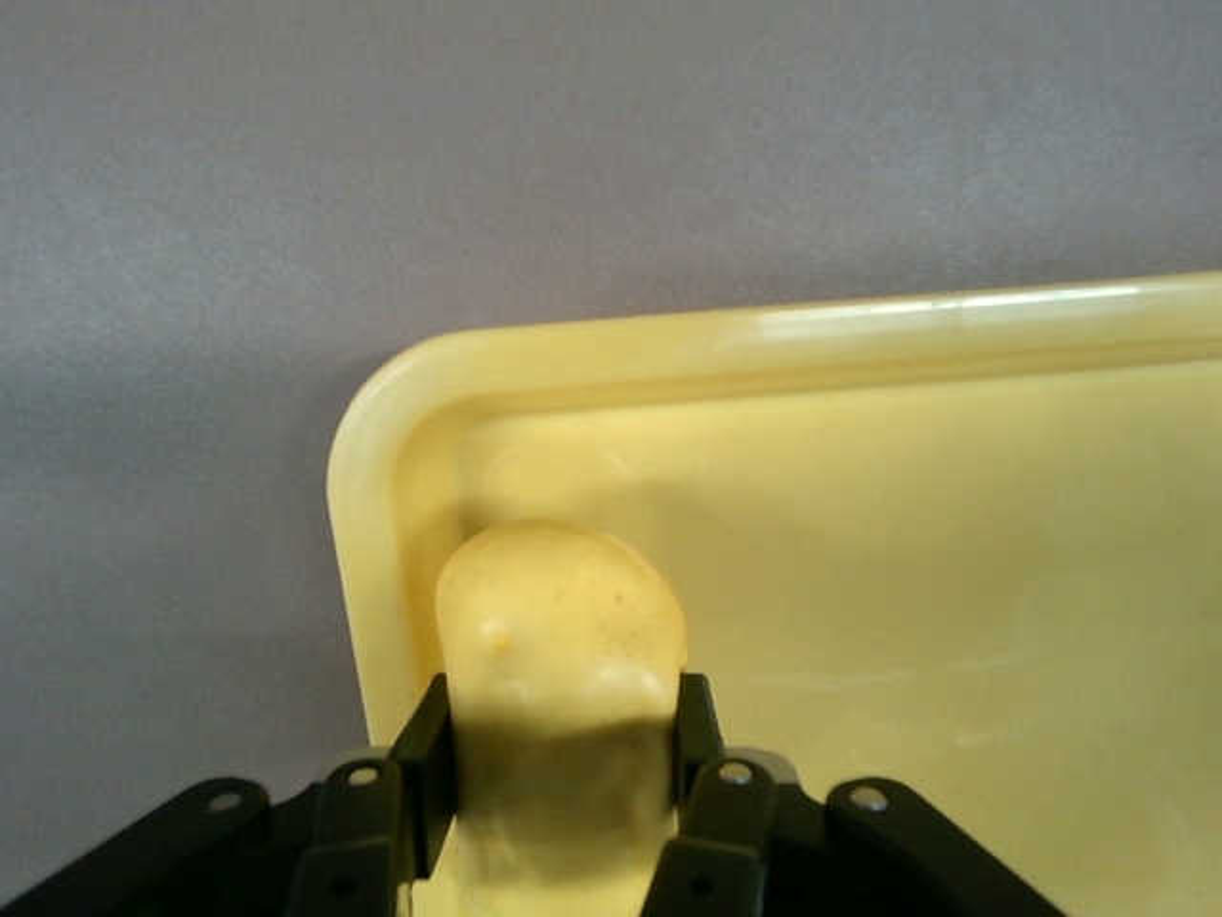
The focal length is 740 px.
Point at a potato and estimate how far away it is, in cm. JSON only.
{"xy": [562, 629], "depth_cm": 13.8}
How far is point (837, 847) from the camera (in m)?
0.106
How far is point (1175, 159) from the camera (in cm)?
18.5
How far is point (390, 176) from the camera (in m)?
0.179
